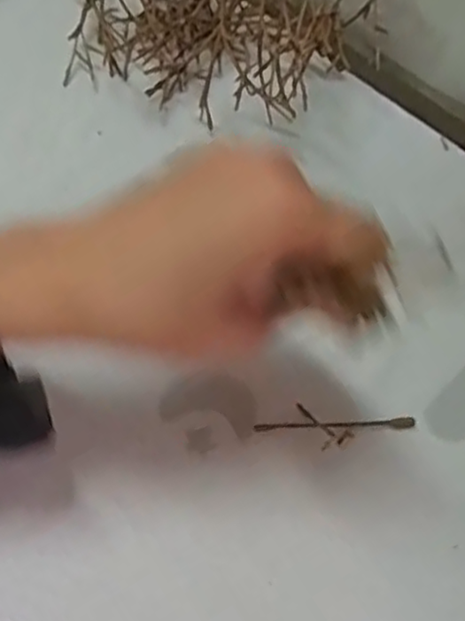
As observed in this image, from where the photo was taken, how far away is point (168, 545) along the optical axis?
0.31 meters

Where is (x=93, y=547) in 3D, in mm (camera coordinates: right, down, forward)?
(-69, 117, 310)

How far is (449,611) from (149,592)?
14.7cm

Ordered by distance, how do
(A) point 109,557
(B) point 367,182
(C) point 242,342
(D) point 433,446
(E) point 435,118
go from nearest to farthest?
1. (C) point 242,342
2. (A) point 109,557
3. (D) point 433,446
4. (B) point 367,182
5. (E) point 435,118

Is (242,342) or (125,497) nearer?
(242,342)

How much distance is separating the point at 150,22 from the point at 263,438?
26.5cm

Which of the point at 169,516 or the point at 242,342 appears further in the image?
the point at 169,516

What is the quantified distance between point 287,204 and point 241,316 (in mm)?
45

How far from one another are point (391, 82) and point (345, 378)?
0.23m

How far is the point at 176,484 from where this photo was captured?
0.33 metres

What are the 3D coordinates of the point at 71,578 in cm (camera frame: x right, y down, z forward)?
(-7.9, 13.0, 30.1)

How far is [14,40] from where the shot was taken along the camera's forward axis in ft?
1.51

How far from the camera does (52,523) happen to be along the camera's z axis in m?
0.32

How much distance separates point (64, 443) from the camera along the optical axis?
33.4 centimetres

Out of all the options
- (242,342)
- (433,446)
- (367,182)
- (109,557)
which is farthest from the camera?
(367,182)

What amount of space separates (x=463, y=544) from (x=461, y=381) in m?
0.09

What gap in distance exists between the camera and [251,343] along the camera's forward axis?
0.27 meters

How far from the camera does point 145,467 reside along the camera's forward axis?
13.14 inches

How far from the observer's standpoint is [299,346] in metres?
0.37

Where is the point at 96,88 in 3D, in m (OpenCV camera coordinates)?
(-0.085, -0.129, 0.450)

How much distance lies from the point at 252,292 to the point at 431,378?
0.527 ft

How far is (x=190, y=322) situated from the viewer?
0.25 meters
